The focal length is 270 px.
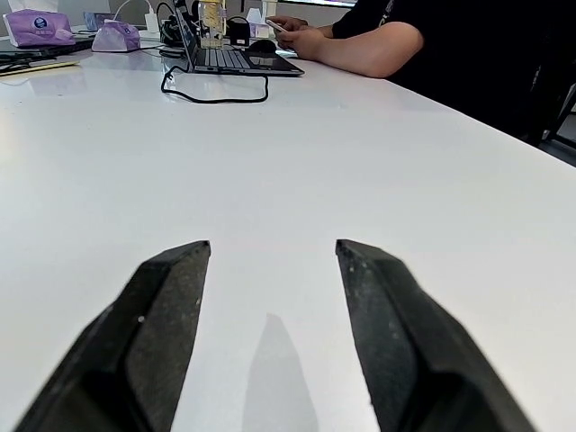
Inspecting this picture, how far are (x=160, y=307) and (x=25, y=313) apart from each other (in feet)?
0.334

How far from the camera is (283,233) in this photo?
177 mm

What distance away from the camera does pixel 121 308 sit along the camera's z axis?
0.061 meters

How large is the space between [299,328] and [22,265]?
0.476 feet

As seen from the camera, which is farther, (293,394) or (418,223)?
(418,223)

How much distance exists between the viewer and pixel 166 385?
67 millimetres

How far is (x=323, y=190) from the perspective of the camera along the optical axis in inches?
8.86

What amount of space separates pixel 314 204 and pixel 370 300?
5.53 inches

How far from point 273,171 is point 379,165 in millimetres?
109

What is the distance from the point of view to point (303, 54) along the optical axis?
81.1cm

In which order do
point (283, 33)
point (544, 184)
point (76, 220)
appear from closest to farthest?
point (76, 220) → point (544, 184) → point (283, 33)

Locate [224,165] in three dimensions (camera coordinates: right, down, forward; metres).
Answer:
(-0.051, -0.060, 0.247)

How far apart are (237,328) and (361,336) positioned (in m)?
0.062

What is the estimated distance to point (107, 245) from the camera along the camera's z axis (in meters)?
0.156

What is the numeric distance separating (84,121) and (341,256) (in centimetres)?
33.8

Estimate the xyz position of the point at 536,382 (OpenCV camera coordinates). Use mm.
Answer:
(106, 63, 111)

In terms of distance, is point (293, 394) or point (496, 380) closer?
point (496, 380)

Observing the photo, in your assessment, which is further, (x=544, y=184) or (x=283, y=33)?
(x=283, y=33)

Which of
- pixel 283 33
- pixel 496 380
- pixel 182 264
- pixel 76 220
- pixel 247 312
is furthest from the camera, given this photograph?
pixel 283 33

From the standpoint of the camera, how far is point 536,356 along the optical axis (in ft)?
0.397

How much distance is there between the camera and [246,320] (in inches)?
4.97

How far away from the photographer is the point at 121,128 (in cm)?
29.4

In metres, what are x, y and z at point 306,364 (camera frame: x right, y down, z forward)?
(0.010, 0.055, 0.113)
